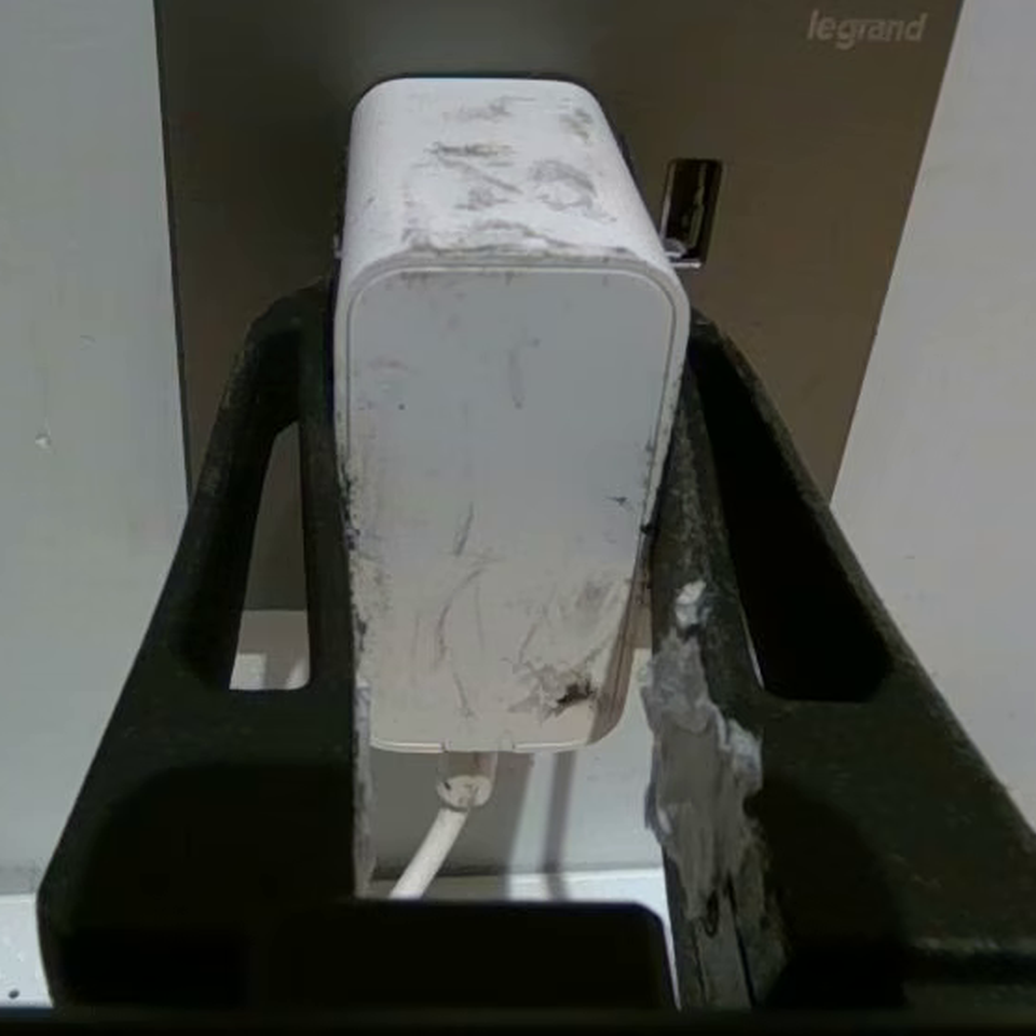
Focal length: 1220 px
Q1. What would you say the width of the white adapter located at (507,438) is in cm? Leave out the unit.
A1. 3.0

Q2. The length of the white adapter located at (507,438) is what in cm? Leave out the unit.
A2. 7.0

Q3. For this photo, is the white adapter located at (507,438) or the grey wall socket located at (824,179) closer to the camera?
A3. white adapter

